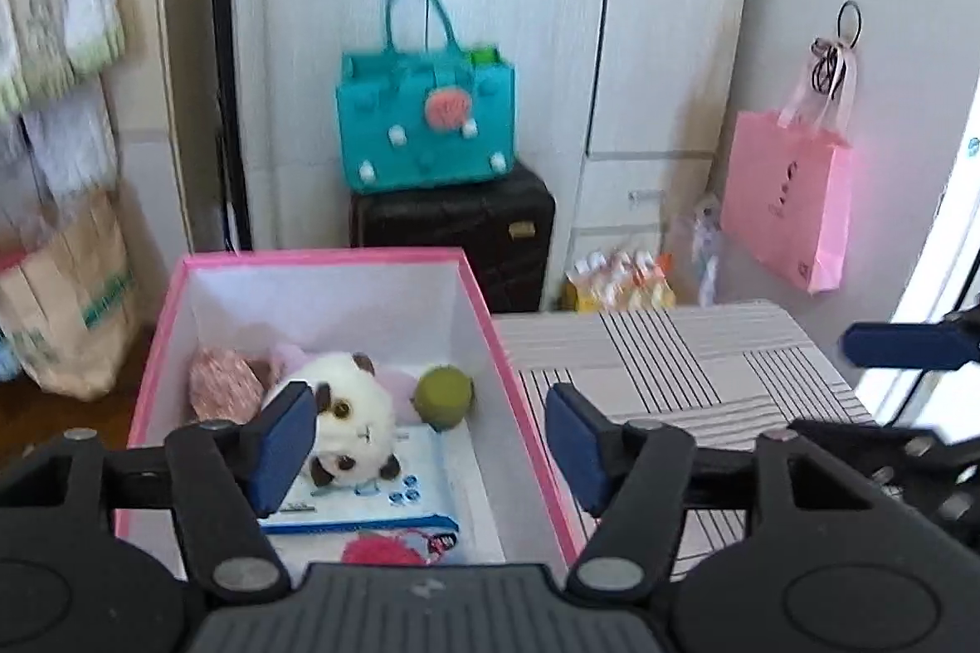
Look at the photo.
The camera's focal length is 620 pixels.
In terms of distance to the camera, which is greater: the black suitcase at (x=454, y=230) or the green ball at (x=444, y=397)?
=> The black suitcase.
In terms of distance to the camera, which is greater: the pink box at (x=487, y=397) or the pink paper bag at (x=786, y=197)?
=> The pink paper bag.
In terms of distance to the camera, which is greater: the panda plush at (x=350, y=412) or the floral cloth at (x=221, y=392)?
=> The floral cloth.
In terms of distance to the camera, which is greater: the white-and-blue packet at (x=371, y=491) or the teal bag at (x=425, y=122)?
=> The teal bag.
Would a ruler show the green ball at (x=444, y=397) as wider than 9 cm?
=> No.
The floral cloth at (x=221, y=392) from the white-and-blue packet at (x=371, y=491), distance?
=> Close to 113 mm.
